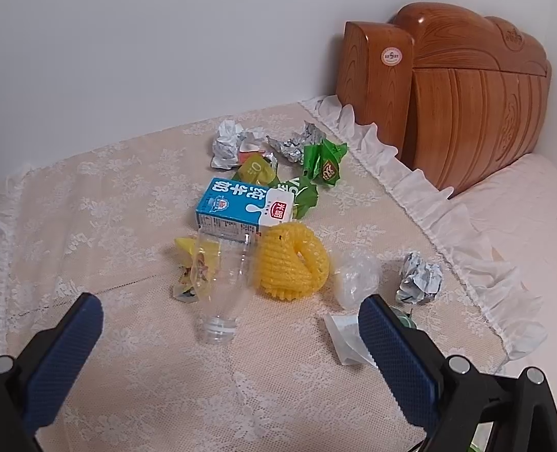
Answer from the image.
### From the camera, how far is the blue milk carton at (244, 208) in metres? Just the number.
0.362

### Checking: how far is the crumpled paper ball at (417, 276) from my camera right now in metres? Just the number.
0.301

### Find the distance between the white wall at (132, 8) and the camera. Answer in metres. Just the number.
0.349

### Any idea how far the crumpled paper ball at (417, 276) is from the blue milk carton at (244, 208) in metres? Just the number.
0.207

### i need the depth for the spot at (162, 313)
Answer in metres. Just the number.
0.307

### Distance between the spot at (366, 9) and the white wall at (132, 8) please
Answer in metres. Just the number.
0.458

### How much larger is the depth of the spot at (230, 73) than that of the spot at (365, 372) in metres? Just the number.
0.227

